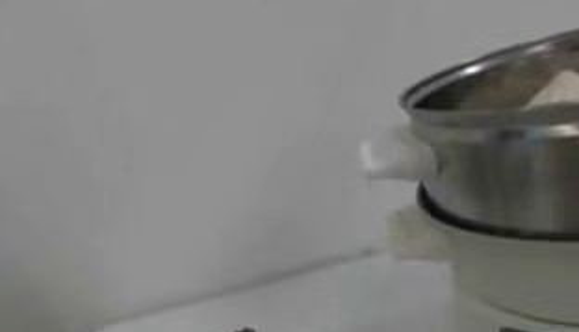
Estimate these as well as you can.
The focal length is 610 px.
In this photo, of pixel [351, 234] and pixel [544, 67], the more distant one is pixel [351, 234].
When pixel [501, 214] and pixel [6, 223] are compared by camera distance, the farther is pixel [6, 223].
In this image, the depth of pixel [145, 160] is roughly 73.4 cm.
In the real scene, pixel [544, 67] and pixel [501, 214] are separated by 23.0 cm, point to point.
The Euclidean distance from pixel [145, 160] to pixel [500, 32] measures 43.6 cm.
